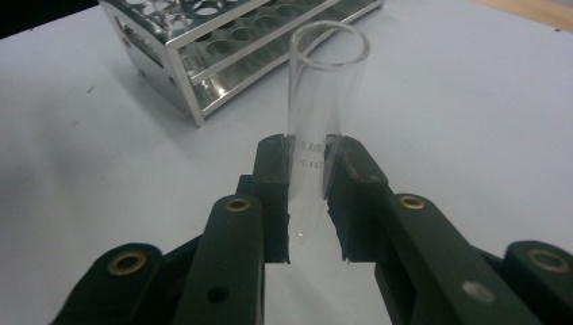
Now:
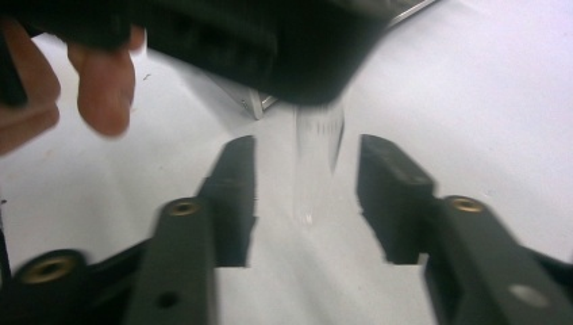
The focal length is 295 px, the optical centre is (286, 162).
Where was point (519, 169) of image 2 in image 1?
[433, 161]
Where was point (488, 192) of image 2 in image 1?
[406, 183]
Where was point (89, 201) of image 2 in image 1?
[28, 214]
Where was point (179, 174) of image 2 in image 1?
[121, 182]
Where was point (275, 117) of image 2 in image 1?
[216, 123]
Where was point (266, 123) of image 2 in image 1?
[208, 130]
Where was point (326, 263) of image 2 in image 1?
hidden
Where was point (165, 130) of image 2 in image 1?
[109, 141]
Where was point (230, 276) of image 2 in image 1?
hidden
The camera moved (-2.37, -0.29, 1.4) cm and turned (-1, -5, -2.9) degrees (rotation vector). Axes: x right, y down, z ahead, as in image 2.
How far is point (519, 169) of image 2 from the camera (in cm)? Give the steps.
Same point in image 1: (433, 161)
Lens distortion: small
Corrected for the turn = (433, 161) rotated by (1, 5, 2.9) degrees = (467, 164)
Disparity in x = 467 - 519 = -52 px
Pixels from centre = 467 - 286 = 181 px
Depth = (focal length * move right - pixels from centre * move ahead) / disparity = (295 * (-2.37) - 181 * 1.4) / (-52) = (-699.15 - 253.4) / (-52) = -952.55 / (-52) = 18.3 cm
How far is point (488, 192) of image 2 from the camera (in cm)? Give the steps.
Same point in image 1: (406, 183)
Lens distortion: small
Corrected for the turn = (406, 183) rotated by (1, 5, 2.9) degrees = (436, 186)
Disparity in x = 436 - 488 = -52 px
Pixels from centre = 436 - 286 = 150 px
Depth = (focal length * move right - pixels from centre * move ahead) / disparity = (295 * (-2.37) - 150 * 1.4) / (-52) = (-699.15 - 210) / (-52) = -909.15 / (-52) = 17.5 cm
